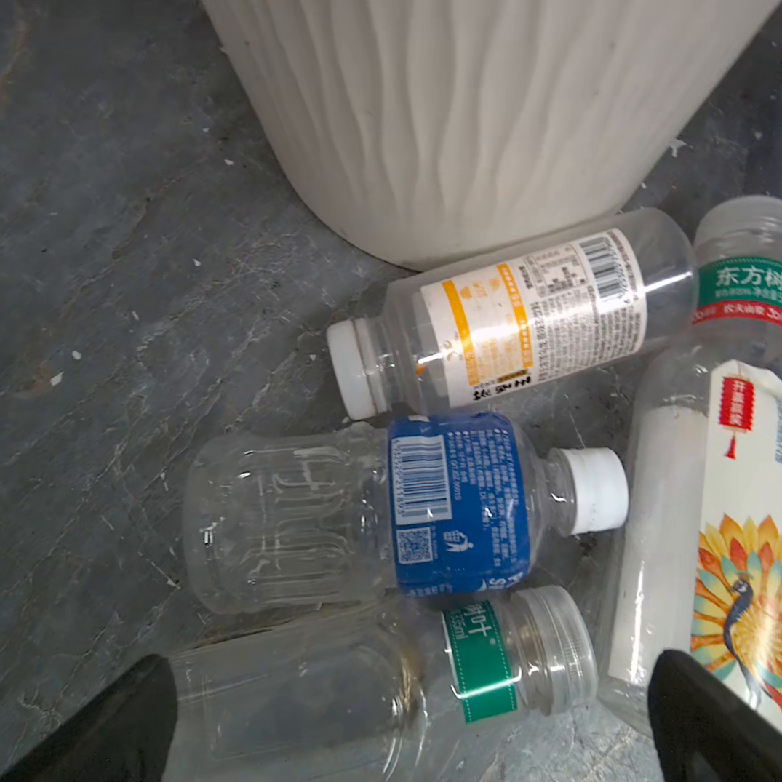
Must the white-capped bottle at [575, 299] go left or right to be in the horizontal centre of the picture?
left
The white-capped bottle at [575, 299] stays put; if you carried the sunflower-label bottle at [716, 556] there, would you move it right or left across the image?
left
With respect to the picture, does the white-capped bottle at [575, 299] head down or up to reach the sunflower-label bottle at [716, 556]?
down
